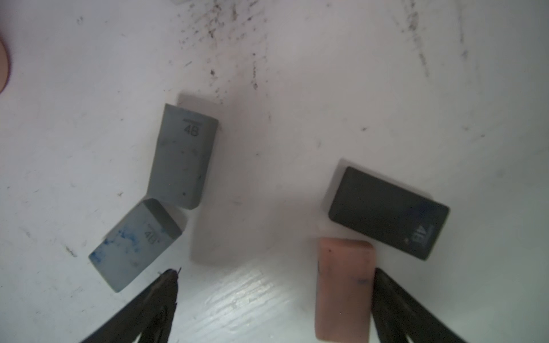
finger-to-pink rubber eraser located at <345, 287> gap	0.03 m
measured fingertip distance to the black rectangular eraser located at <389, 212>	0.06 m
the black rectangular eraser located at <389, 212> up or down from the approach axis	up
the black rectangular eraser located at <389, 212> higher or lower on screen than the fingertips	higher
